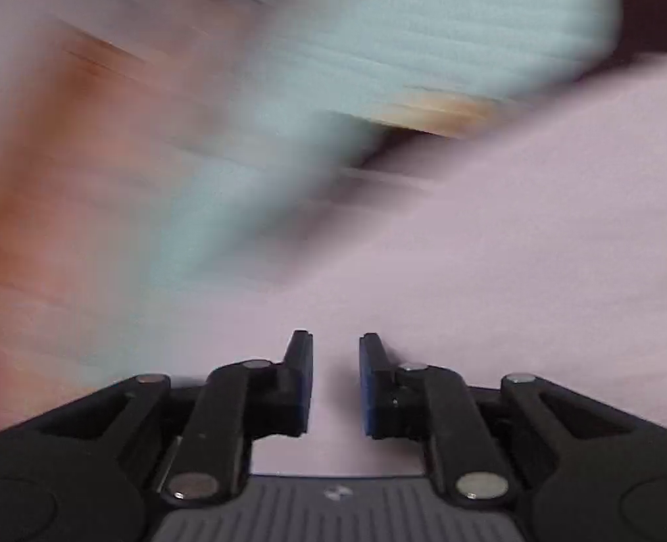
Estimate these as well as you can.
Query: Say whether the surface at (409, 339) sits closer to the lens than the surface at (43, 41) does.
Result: yep
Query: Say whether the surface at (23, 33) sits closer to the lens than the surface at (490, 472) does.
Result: nope
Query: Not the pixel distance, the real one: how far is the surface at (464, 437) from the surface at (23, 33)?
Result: 220.1 cm
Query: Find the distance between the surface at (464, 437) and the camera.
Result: 6.9 cm
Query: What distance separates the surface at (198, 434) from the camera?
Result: 7.0 cm
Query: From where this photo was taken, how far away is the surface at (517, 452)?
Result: 7.3 cm
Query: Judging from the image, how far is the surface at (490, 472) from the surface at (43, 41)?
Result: 220.0 cm
